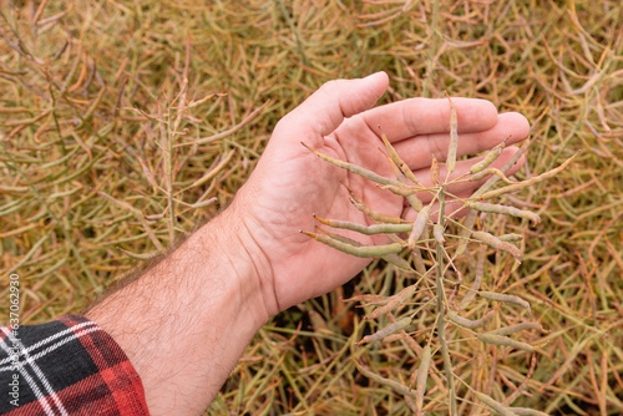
The physical length of the dried seed pod at (356,249) comes to roughly two inches.
From the lens, the slender pod at (354,168) is about seventeen inches away.
